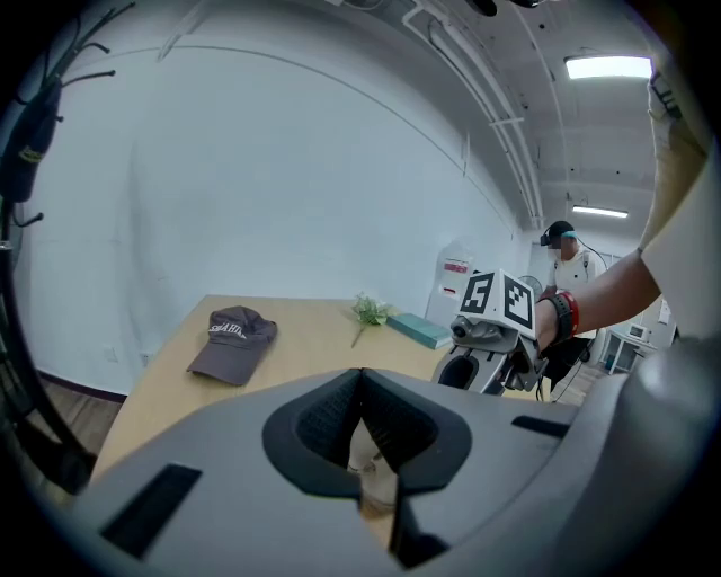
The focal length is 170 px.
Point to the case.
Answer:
(371, 464)

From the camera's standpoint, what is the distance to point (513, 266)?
317.6 cm

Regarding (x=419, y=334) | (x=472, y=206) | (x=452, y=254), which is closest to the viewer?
(x=419, y=334)

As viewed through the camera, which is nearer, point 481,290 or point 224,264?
point 481,290

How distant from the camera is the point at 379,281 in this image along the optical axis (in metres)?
1.24

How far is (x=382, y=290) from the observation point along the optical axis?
127.8 cm

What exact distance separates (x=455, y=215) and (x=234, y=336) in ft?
6.60

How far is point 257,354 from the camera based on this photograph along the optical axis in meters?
0.33

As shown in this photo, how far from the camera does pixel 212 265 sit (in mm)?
674

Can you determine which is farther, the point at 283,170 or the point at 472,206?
the point at 472,206

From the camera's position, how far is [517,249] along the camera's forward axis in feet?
10.66

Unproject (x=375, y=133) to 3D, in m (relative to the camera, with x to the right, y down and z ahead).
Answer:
(0.096, -1.092, 0.984)

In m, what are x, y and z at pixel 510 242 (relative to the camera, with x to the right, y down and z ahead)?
(3.122, -0.894, 2.863)

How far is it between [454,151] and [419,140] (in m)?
0.62

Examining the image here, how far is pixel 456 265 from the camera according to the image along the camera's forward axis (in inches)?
57.33

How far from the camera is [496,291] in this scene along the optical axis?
0.501 feet

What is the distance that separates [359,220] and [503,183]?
3.21 metres

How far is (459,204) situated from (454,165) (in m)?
0.44
